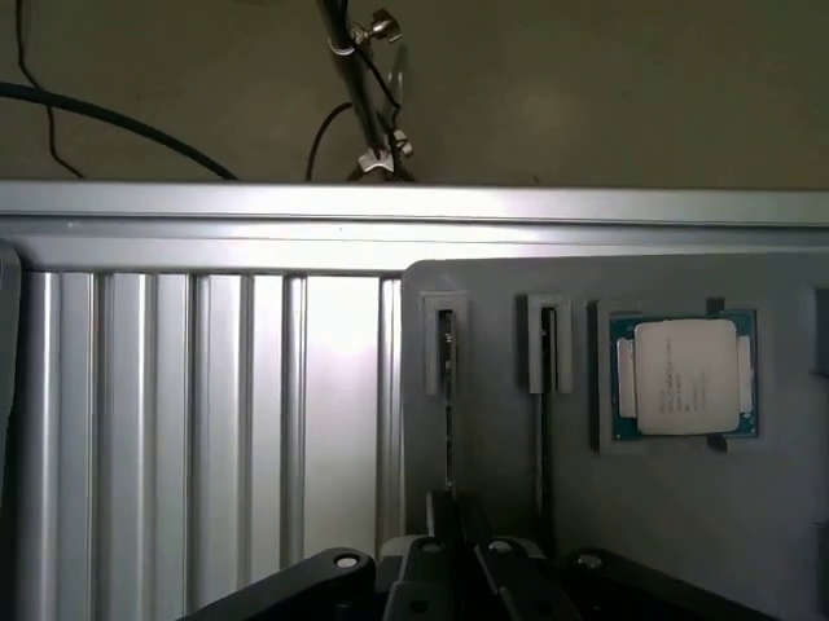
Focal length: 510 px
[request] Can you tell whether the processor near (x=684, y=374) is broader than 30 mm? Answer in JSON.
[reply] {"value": true}
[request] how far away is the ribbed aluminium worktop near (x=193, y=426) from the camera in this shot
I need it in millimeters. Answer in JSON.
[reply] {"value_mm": 211}
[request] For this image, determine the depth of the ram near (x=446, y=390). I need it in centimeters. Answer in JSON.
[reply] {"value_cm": 18.3}
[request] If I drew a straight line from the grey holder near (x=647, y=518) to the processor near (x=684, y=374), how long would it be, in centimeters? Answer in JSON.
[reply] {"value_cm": 6.0}
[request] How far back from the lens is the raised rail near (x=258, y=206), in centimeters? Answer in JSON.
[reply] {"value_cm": 21.0}
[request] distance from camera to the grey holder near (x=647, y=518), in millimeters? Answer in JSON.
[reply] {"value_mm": 199}
